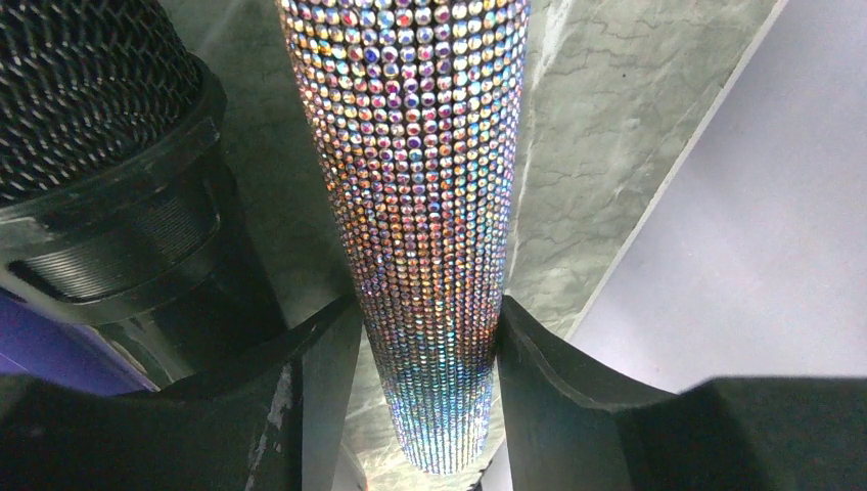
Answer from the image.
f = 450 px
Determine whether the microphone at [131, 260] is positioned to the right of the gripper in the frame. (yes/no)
no
